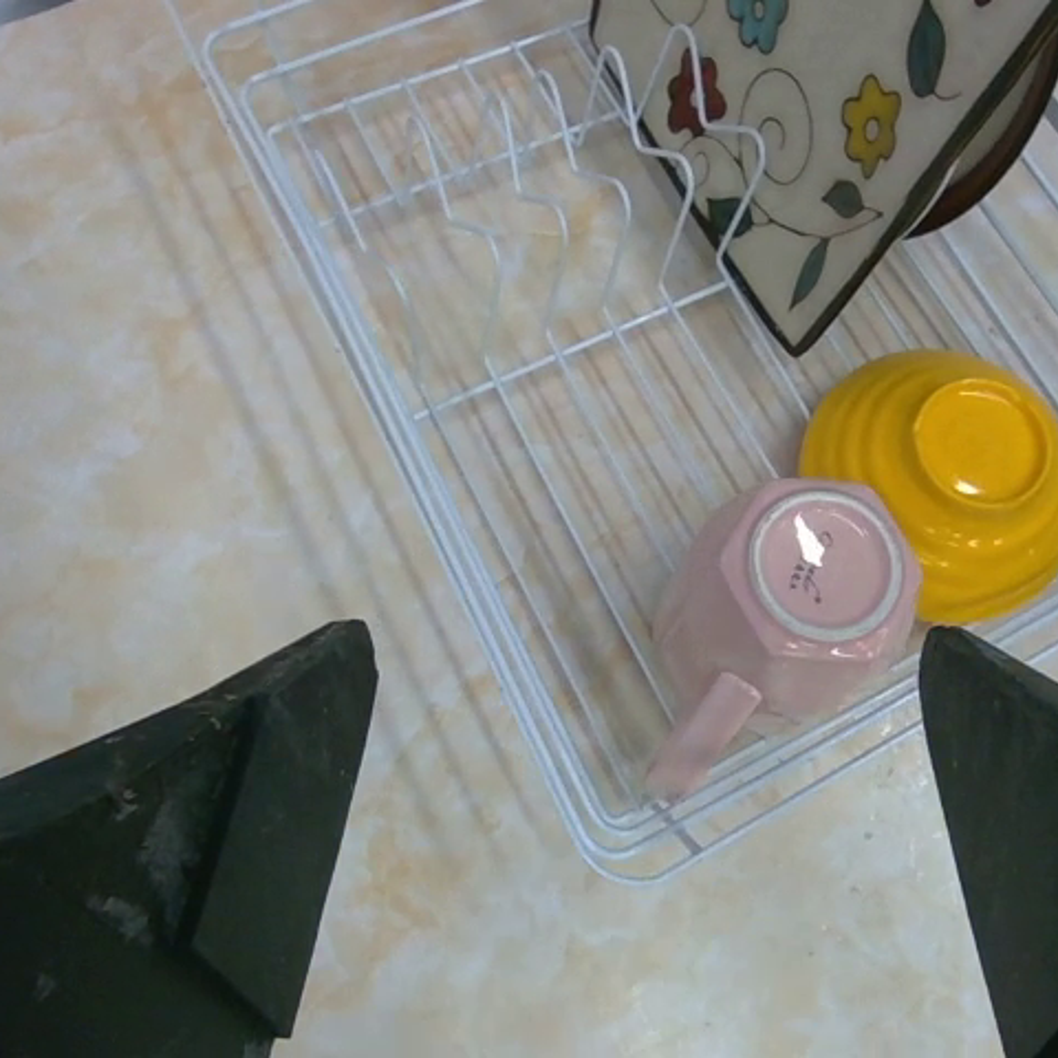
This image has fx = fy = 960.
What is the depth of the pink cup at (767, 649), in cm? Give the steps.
Actual size ≈ 6.8 cm
Opposite edges: (700, 531), (805, 715)
Apparent size = √((805 − 700)² + (715 − 531)²) = 212 px
Distance from the camera = focal length × actual size ÷ apparent size = 960 × 6.8 ÷ 212 = 30.8 cm
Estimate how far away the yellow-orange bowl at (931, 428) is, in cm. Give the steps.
Actual size ≈ 11.9 cm
Opposite edges: (863, 366), (1044, 585)
Apparent size = √((1044 − 863)² + (585 − 366)²) = 284 px
Distance from the camera = focal length × actual size ÷ apparent size = 960 × 11.9 ÷ 284 = 40.2 cm
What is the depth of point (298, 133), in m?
0.485
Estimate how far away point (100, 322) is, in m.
0.448
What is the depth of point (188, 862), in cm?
9.0
